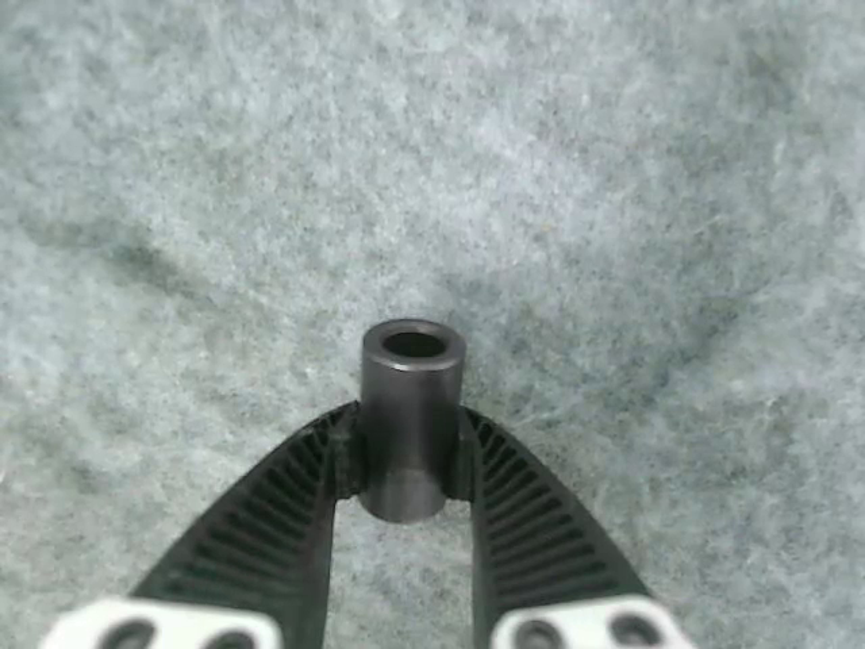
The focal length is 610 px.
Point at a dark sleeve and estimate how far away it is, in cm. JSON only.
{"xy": [412, 413], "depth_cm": 11.1}
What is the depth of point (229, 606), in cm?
7.7
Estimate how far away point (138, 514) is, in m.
0.136
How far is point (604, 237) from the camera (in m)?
0.144
